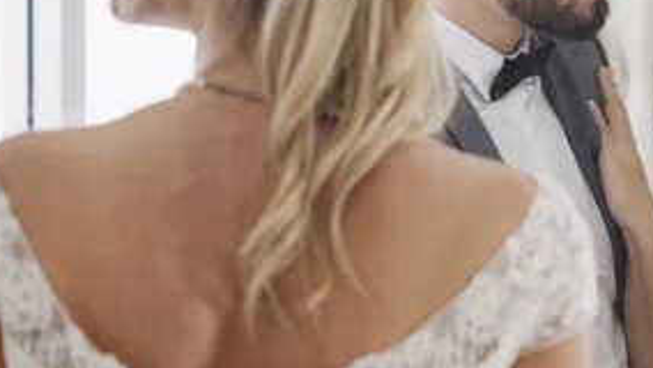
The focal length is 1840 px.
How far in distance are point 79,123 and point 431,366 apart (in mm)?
474

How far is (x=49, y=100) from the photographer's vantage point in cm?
206

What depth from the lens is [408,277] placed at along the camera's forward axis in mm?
1890

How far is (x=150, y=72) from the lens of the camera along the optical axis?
77.9 inches

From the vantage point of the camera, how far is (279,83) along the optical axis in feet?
6.30

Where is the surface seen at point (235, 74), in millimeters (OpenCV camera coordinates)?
(-95, -115, 1942)

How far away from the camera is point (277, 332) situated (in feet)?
6.23

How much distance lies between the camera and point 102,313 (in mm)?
1914

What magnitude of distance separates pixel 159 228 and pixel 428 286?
11.3 inches

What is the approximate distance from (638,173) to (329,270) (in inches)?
14.4

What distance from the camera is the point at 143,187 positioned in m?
1.94

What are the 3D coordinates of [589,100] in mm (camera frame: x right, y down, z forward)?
(290, -93, 2023)

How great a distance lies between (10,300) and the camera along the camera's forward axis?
1.90 meters

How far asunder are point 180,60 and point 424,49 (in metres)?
0.26

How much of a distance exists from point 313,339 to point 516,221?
24cm

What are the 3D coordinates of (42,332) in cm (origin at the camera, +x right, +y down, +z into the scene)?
(-29, 15, 190)

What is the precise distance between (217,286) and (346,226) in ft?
0.48

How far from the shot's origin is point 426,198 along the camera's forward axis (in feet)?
6.27
